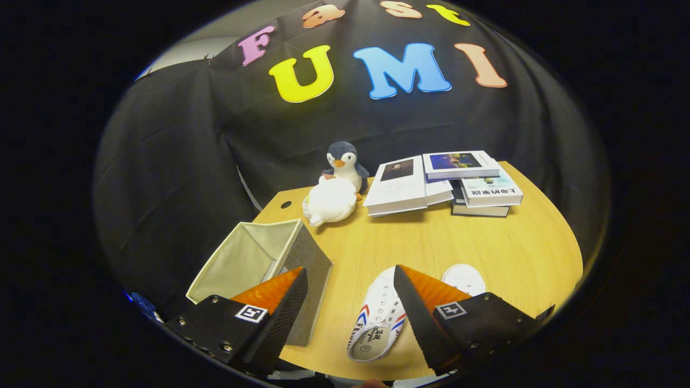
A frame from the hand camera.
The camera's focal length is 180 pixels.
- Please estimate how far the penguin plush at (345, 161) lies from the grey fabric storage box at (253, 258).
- Around 432 mm, point to point.
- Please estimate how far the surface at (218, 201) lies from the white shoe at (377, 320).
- Around 1041 mm, point to point.
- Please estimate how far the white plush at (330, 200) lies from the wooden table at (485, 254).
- Around 436 mm, point to point.
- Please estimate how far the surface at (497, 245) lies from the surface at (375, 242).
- Around 306 mm, point to point.
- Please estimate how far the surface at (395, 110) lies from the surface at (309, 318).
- Around 841 mm, point to point.
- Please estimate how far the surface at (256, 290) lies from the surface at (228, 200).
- Around 1047 mm, point to point.
